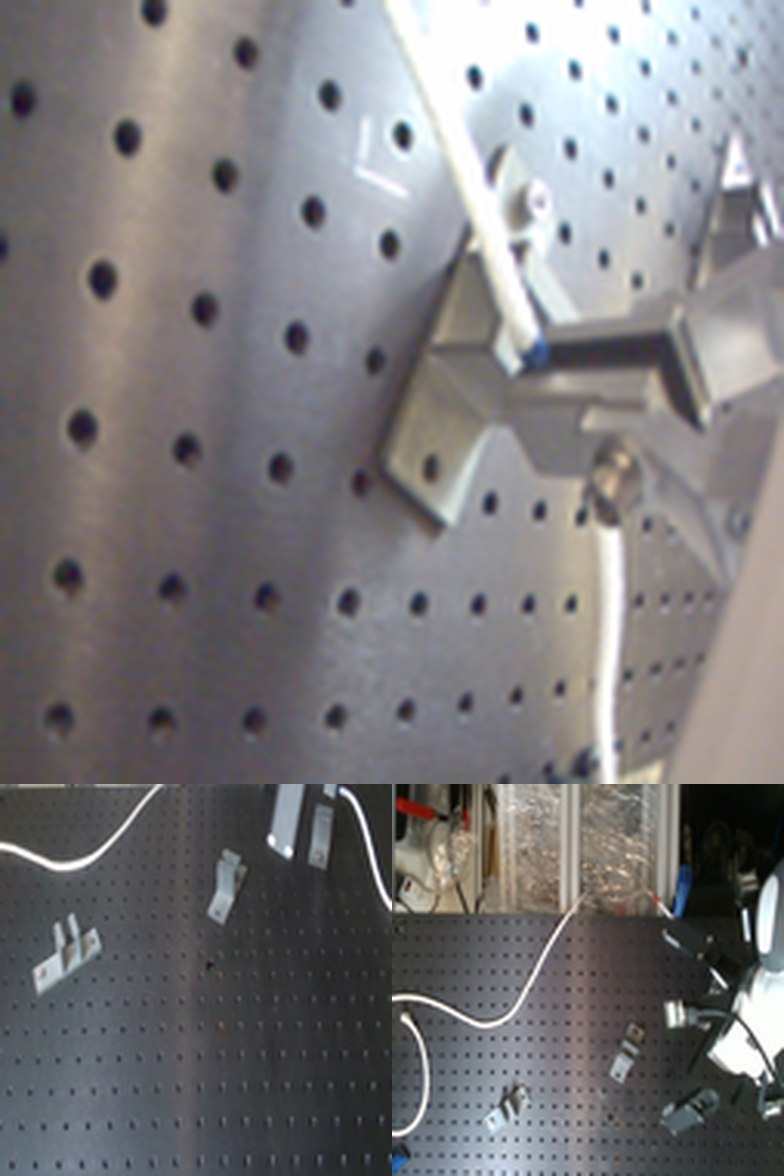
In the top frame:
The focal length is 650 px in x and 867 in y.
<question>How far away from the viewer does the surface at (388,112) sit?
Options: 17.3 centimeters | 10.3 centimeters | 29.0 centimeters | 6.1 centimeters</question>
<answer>17.3 centimeters</answer>
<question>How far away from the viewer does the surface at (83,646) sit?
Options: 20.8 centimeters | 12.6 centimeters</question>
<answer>12.6 centimeters</answer>
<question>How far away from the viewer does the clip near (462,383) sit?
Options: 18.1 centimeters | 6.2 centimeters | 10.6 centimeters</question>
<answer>18.1 centimeters</answer>
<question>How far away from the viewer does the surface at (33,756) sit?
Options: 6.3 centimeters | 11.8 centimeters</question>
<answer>11.8 centimeters</answer>
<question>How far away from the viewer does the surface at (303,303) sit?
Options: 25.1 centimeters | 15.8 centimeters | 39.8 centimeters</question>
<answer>15.8 centimeters</answer>
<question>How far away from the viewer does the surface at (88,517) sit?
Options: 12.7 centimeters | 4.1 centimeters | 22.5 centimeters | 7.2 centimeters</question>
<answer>12.7 centimeters</answer>
